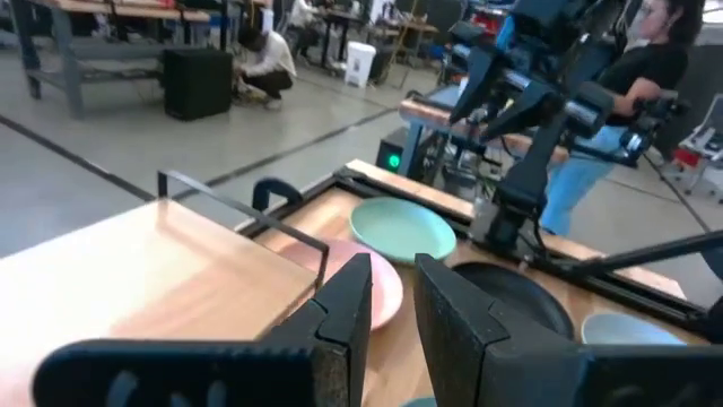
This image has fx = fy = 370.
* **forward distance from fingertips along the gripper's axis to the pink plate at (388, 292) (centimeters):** 36
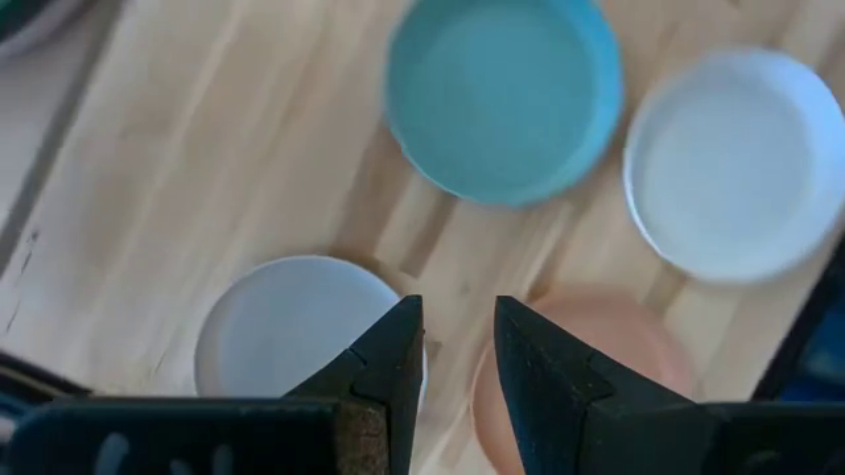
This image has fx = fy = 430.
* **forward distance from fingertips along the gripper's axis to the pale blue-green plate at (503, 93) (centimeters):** 27
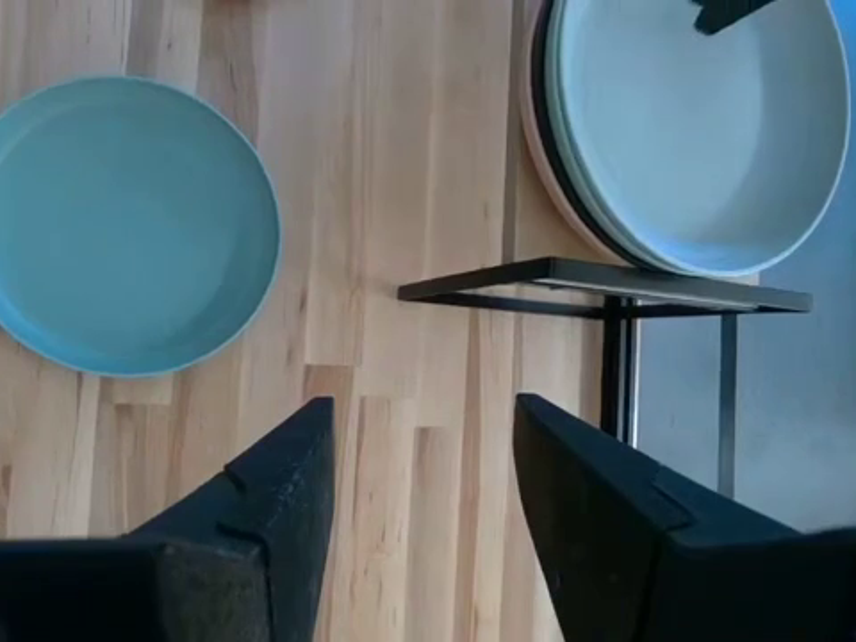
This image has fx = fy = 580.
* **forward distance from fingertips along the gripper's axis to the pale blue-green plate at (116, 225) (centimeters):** 27
